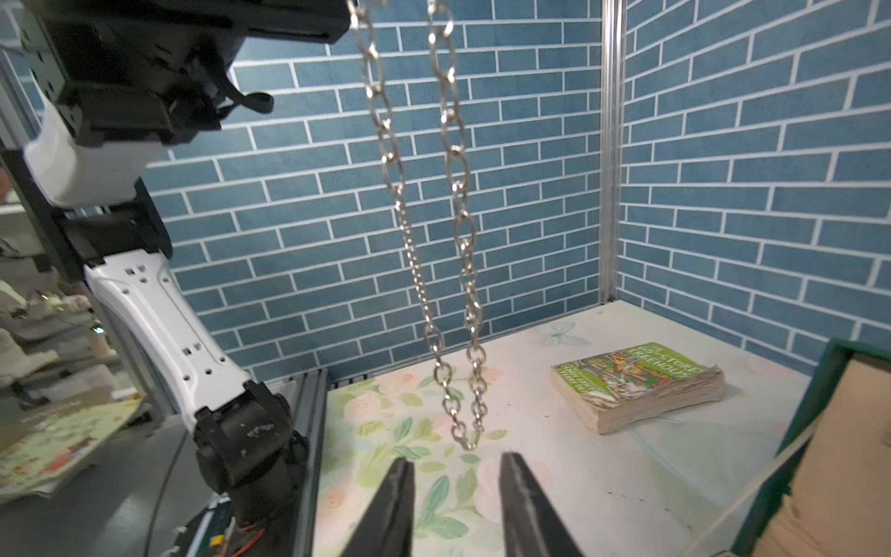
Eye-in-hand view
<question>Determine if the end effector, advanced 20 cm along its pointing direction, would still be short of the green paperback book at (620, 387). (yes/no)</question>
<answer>Yes</answer>
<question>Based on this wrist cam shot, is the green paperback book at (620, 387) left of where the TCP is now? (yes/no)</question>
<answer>No</answer>
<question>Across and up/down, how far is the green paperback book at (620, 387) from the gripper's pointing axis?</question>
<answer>24.2 cm right / 23.2 cm down</answer>
